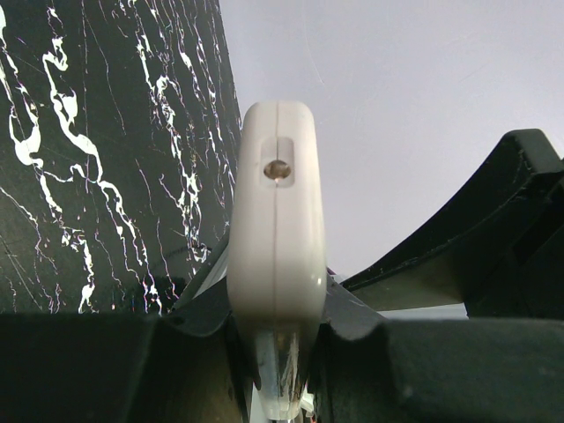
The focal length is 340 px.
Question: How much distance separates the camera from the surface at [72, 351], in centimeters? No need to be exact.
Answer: 3 cm

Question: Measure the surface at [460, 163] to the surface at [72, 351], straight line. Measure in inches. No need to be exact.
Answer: 28 in

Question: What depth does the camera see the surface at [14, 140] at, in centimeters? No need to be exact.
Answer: 19 cm

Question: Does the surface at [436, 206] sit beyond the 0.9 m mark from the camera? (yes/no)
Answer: no

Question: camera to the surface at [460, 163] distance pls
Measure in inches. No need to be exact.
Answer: 26 in

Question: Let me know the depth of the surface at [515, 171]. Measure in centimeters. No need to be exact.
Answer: 11 cm

